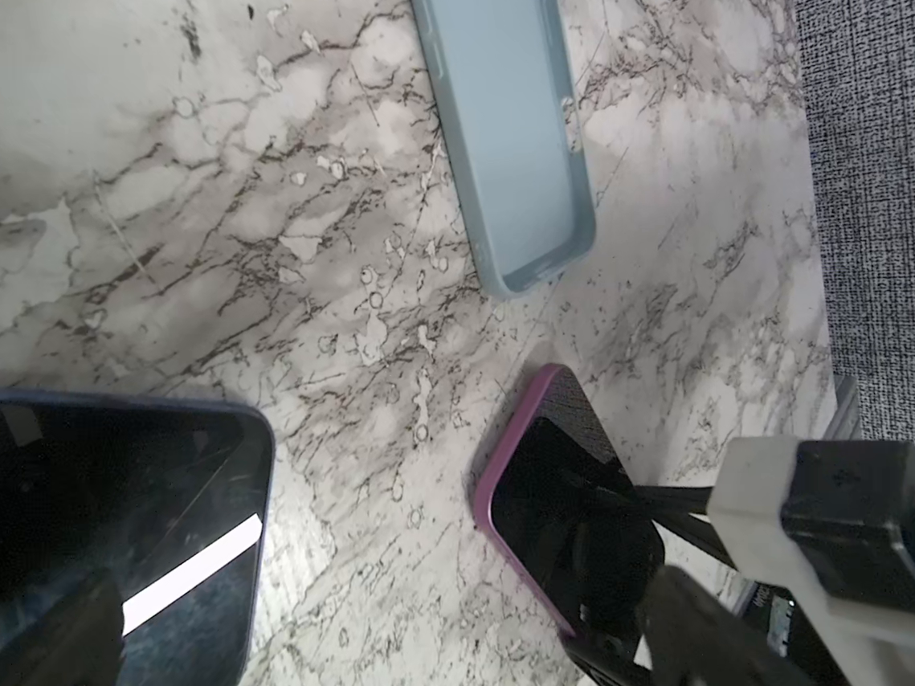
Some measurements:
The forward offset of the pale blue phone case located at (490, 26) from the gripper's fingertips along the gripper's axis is 16.7 centimetres.
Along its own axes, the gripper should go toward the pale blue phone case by 4.6 centimetres right and 8.0 centimetres up.
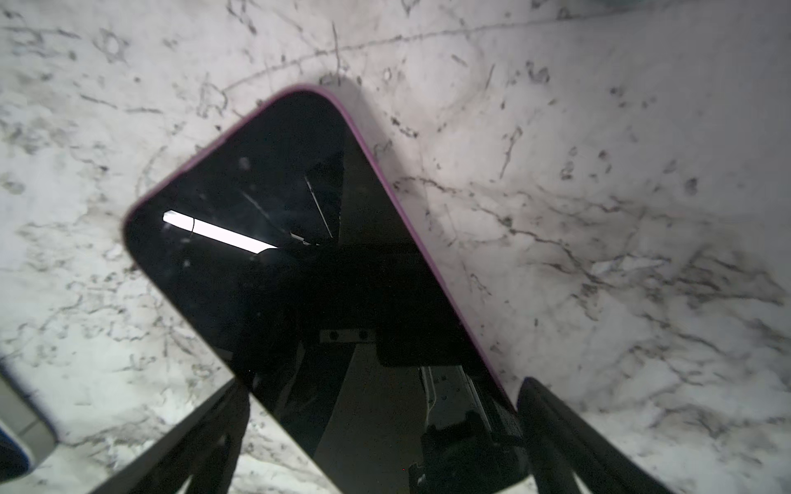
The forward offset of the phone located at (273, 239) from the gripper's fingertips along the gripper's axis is 1.0 centimetres.
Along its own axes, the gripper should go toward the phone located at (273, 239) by 3.1 centimetres left and 5.1 centimetres up.
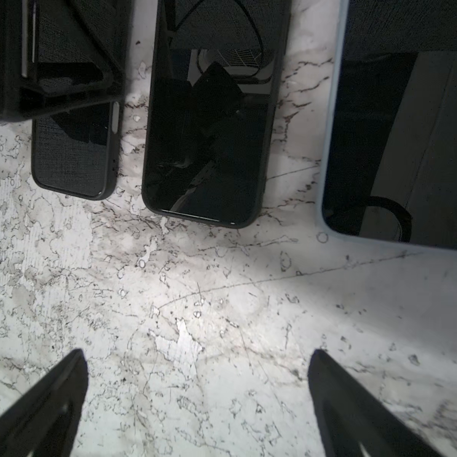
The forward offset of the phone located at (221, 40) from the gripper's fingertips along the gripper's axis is 9.8 centimetres.
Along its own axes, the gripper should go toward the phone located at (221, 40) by 1.3 centimetres right and 10.6 centimetres up.
